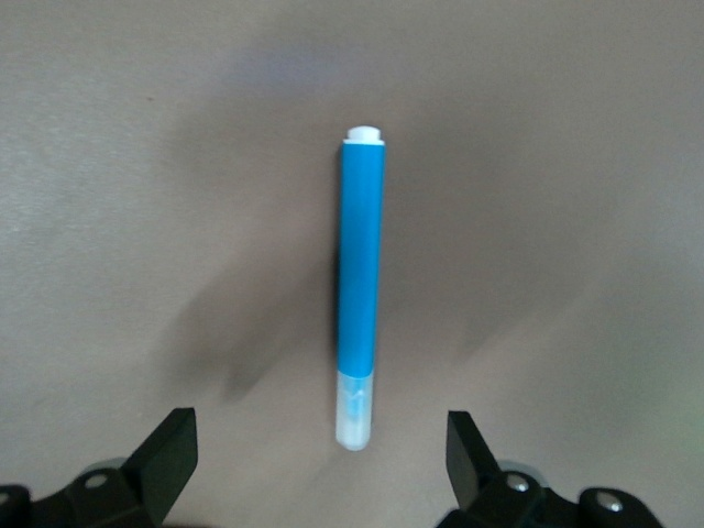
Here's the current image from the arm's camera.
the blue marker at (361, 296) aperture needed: 0.6 in.
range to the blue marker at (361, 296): 6.6 in.
